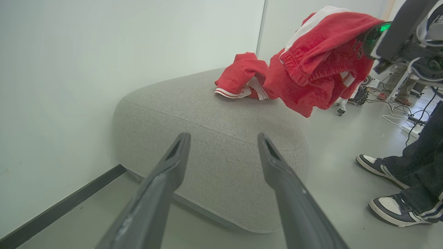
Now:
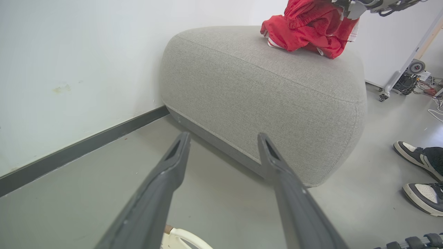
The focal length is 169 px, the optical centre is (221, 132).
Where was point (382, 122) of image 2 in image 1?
[343, 137]
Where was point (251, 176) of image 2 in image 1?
[220, 225]
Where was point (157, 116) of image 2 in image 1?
[115, 175]
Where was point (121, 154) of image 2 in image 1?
[76, 227]
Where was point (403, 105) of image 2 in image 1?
[360, 116]
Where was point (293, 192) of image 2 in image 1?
on the gripper
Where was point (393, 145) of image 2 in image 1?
[355, 159]
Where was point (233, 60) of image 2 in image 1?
[177, 121]
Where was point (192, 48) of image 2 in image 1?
[139, 112]
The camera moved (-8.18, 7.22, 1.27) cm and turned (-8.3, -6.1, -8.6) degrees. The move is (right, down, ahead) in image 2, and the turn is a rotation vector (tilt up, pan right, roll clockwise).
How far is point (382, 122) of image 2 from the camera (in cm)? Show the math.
In image 1: (343, 137)
Lens distortion: too large to triangulate
Depth by eye ~ 104.5 cm
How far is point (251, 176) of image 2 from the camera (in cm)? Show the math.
In image 1: (220, 225)
Lens distortion: small
With the camera's turn undone = (220, 225) rotated by (8.3, 6.1, 8.6) degrees = (226, 196)
Disparity in x = 226 - 251 = -25 px
Pixels from centre = 226 - 221 = 5 px
Depth = (focal length * move right - pixels from centre * move ahead) / disparity = (169 * (-8.18) - 5 * 1.27) / (-25) = (-1382.42 - 6.35) / (-25) = -1388.77 / (-25) = 55.6 cm
